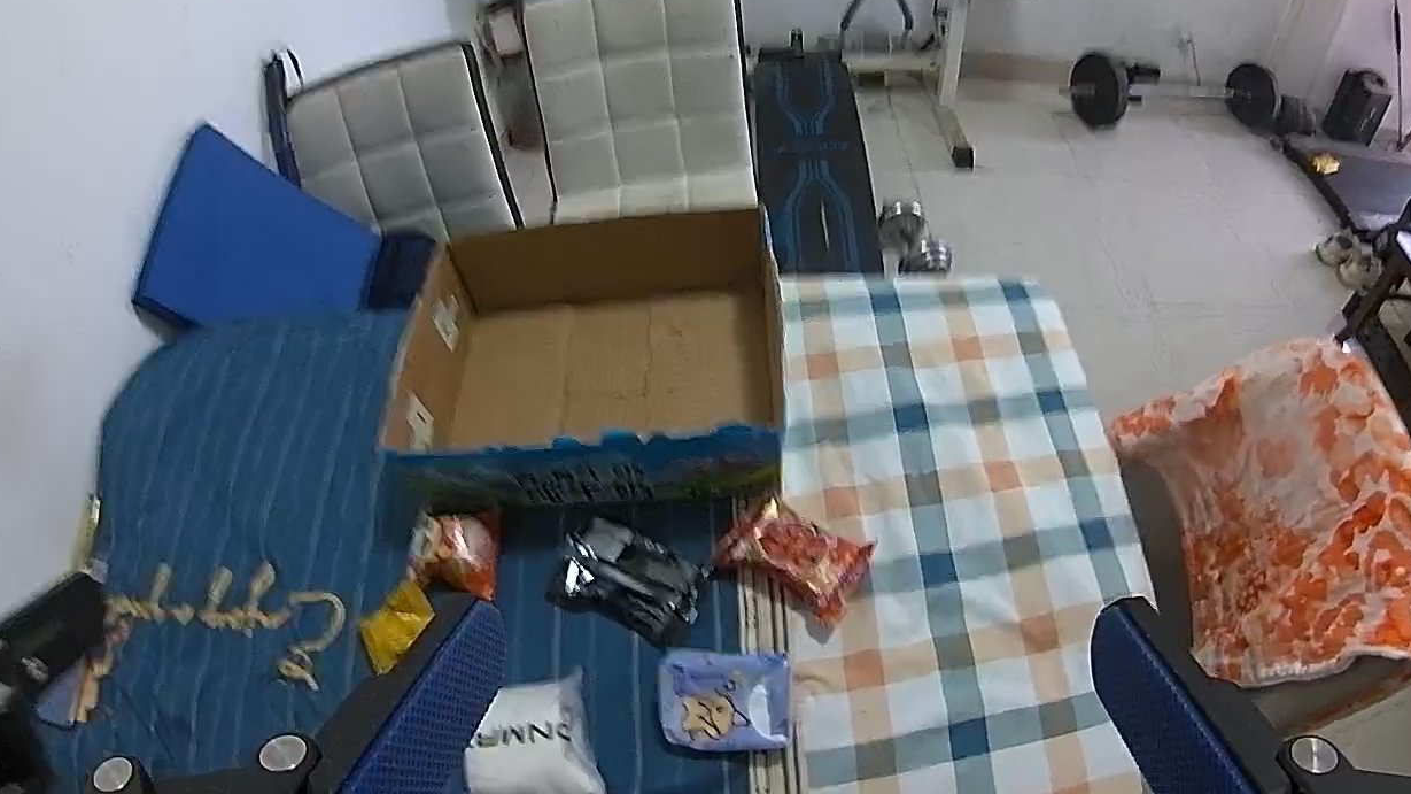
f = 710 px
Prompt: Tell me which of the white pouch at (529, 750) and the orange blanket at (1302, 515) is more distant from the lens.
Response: The orange blanket is further away.

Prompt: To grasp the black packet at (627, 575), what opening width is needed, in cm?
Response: 7.4 cm

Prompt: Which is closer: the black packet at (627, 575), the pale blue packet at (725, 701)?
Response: The pale blue packet is the nearer one.

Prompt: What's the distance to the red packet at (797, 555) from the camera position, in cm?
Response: That's 53.7 cm.

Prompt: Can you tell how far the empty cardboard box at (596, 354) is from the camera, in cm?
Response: Roughly 67.6 cm.

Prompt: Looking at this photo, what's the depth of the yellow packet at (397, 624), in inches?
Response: Depth: 19.1 in.

